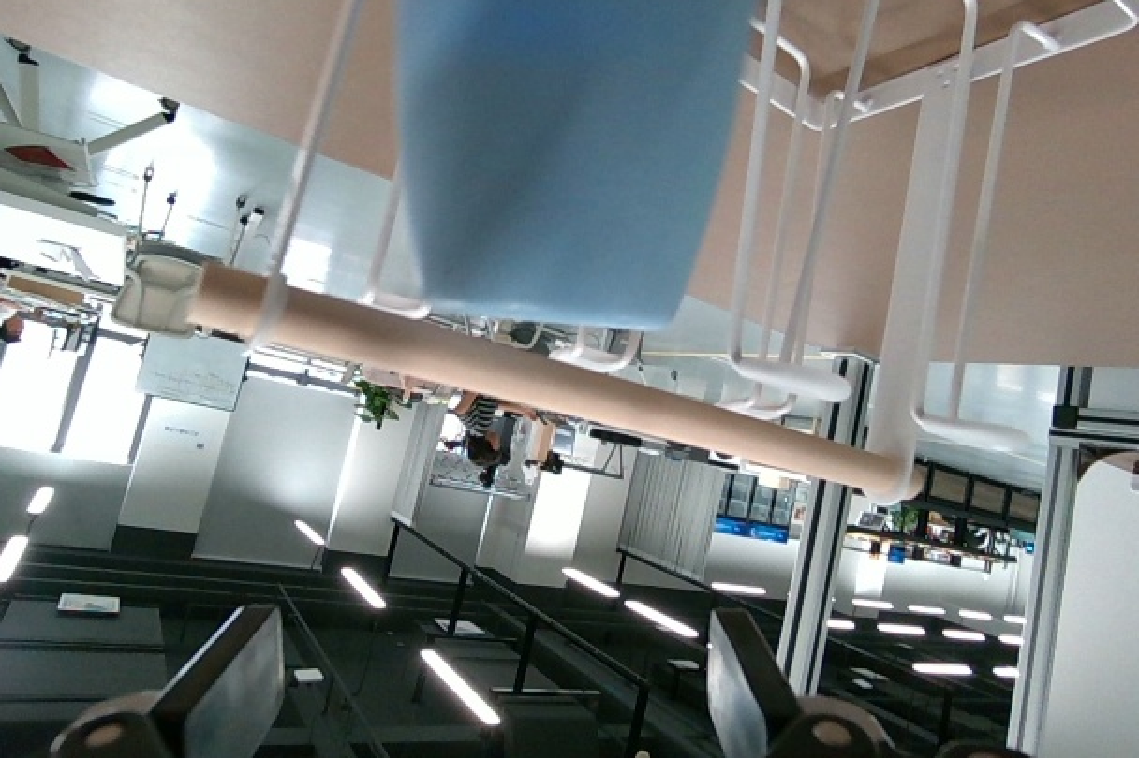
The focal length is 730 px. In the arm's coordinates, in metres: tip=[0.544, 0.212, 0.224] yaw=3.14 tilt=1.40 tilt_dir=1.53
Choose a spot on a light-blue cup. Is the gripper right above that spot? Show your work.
Light-blue cup: at (568, 96)
Spot straight below the gripper: (576, 271)
Error right in the picture: about -0.010 m
Error up in the picture: about 0.010 m
Picture right, in the arm's axes = (cos(yaw), sin(yaw)) = (cos(3.14), sin(3.14)) = (-1.000, 0.002)
Picture up, in the arm's axes = (-sin(yaw), cos(yaw)) = (-0.002, -1.000)
Move = error right * picture right + error up * picture up = -0.010 * (-1.000, 0.002) + 0.010 * (-0.002, -1.000) = (0.010, -0.010) m
New position = tip + move = (0.544, 0.212) + (0.010, -0.010) = (0.554, 0.202) m
Distance to move = sqrt(0.010^2 + (-0.010)^2) = 0.014 m
Lined up (within 0.02 m)? 0.014 < 0.02, so yes
